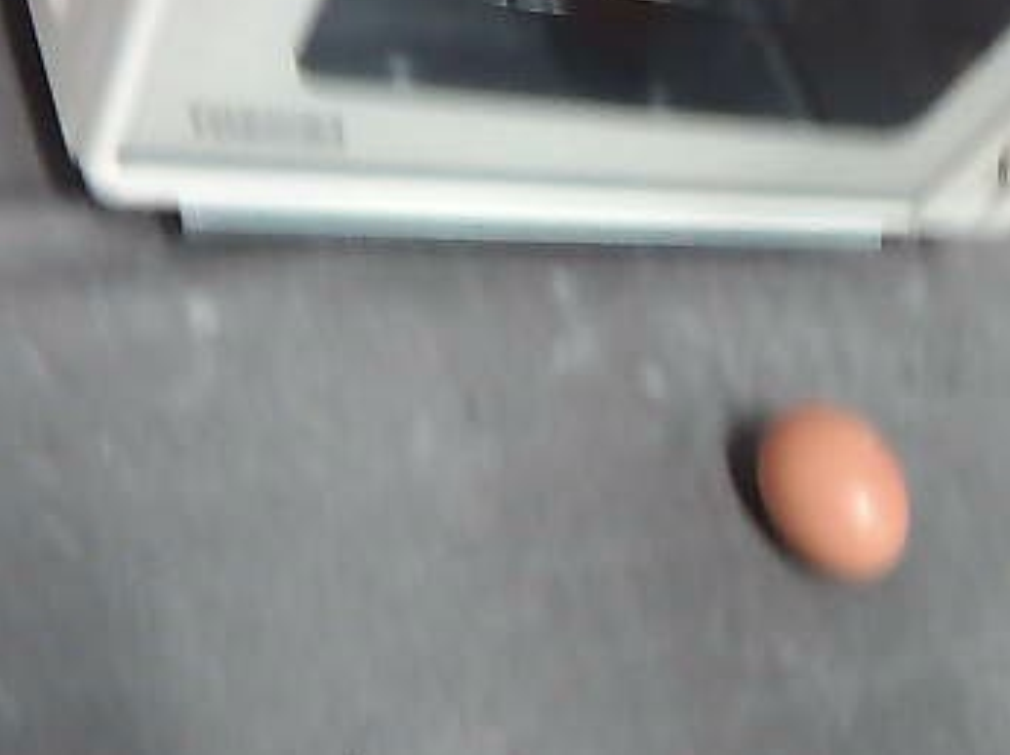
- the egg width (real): 5 cm
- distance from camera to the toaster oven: 36 cm
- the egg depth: 42 cm
